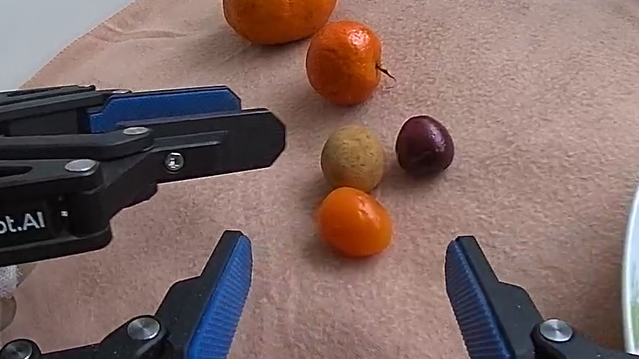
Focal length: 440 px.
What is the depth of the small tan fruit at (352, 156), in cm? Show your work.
Physical span ≈ 2.6 cm
Edge pixels: (321, 153), (384, 161)
Span in the image = √((384 - 321)² + (161 - 153)²) = 64 px
Distance from the camera = focal length · physical span / span in the image = 440 · 2.6 / 64 = 17.9 cm
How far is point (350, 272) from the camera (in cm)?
16.0
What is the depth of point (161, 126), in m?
0.119
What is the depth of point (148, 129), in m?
0.117
